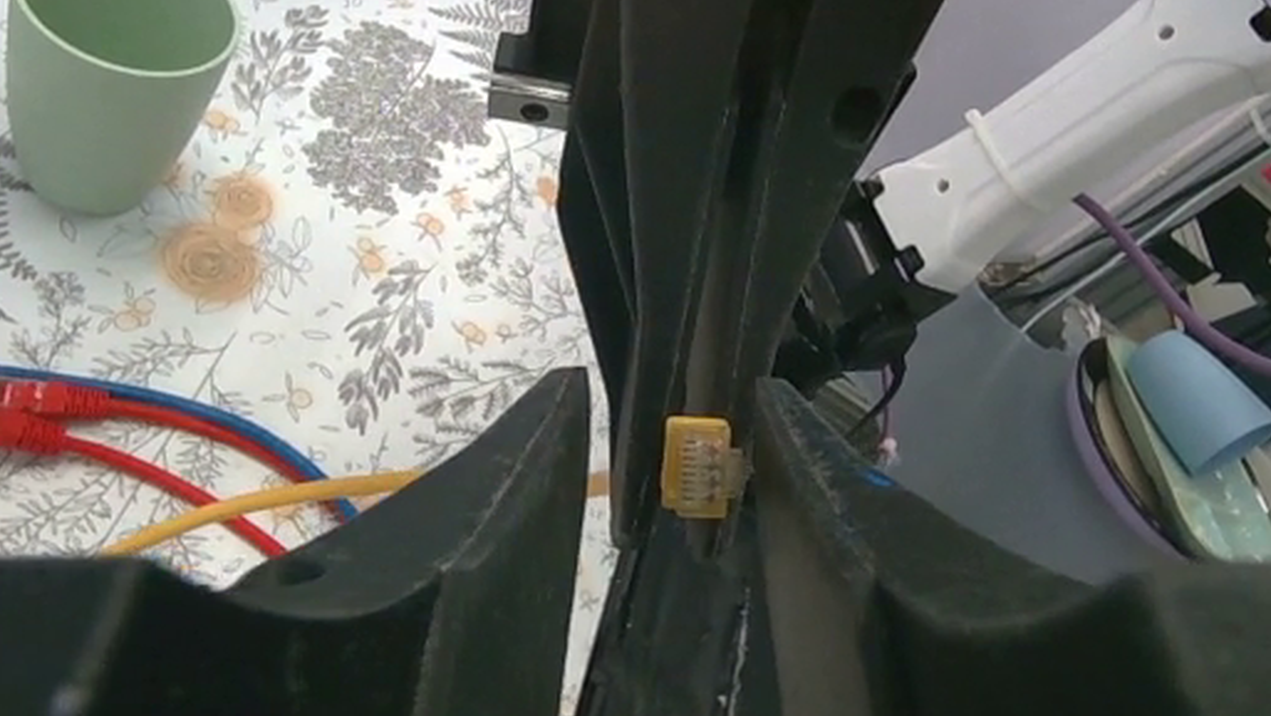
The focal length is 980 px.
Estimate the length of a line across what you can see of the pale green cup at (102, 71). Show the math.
Actual size ≈ 7.7 cm
Opposite edges: (8, 71), (224, 71)
Size in pixels = 224 - 8 = 216 px
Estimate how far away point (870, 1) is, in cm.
14.3
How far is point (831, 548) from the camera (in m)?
0.083
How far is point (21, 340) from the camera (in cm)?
37.5
